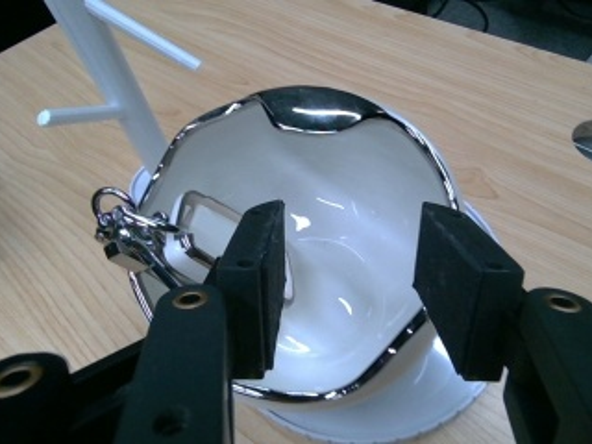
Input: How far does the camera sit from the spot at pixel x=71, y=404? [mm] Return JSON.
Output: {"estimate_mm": 64}
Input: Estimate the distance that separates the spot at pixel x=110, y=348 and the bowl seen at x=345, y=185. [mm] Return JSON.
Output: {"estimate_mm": 161}
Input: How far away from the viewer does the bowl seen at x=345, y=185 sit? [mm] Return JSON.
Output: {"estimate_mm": 205}
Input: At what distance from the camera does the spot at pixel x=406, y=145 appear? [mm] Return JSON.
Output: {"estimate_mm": 152}
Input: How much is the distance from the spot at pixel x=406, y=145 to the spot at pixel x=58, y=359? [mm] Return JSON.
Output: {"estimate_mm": 128}
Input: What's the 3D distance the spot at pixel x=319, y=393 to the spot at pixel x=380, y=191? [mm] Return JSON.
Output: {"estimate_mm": 96}
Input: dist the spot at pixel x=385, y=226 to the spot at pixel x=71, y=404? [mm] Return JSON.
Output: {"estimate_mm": 157}
